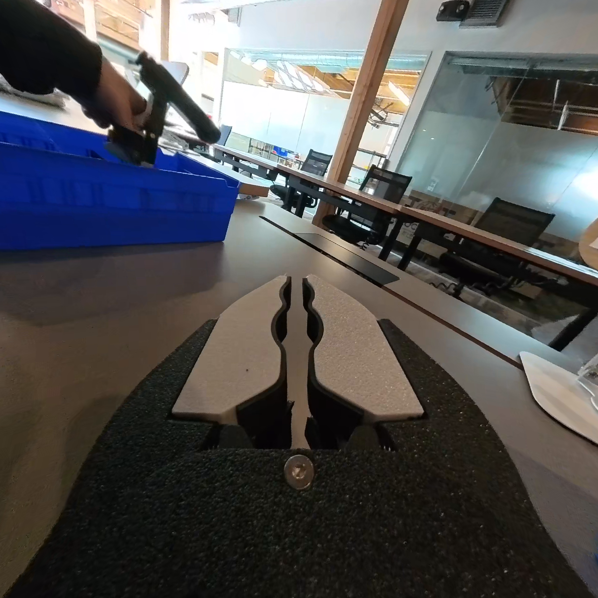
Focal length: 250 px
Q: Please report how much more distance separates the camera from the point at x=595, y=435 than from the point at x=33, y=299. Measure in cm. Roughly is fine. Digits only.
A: 6
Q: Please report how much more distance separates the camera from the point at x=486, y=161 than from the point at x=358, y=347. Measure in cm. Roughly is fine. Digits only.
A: 294
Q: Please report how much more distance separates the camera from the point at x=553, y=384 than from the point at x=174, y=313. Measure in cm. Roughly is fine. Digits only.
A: 9
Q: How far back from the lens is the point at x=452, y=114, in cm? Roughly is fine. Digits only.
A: 315
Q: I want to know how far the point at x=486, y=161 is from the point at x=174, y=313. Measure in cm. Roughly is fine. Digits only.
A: 403
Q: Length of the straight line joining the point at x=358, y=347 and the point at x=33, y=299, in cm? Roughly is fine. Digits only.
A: 27
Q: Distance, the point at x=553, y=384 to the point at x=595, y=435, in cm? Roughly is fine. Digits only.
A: 8
